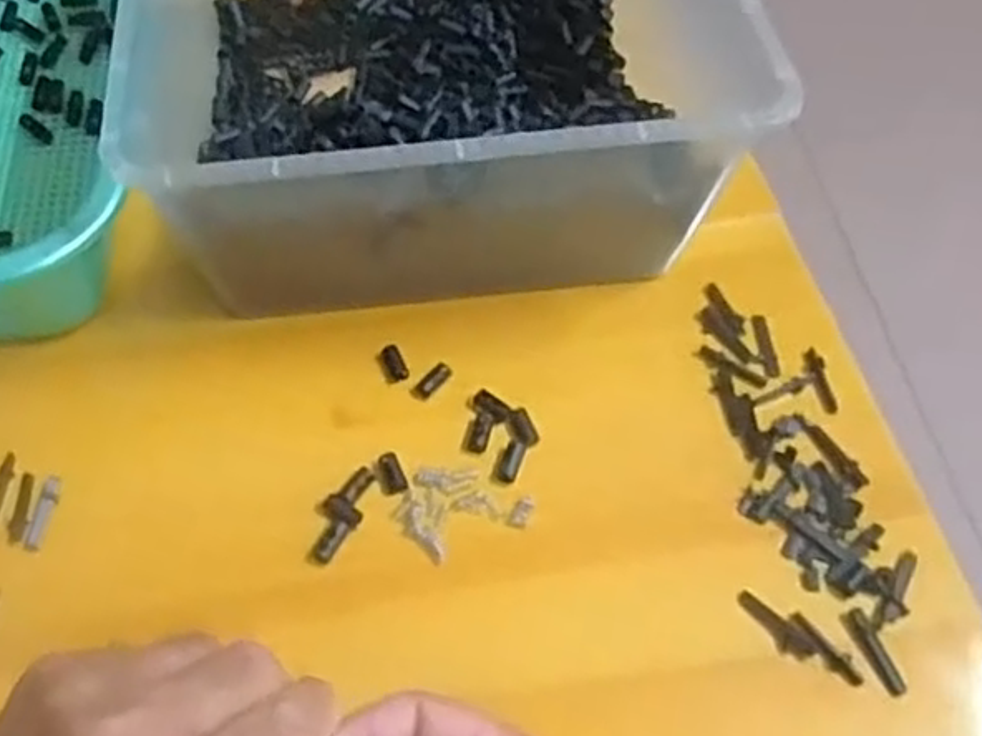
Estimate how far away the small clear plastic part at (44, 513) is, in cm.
48.3
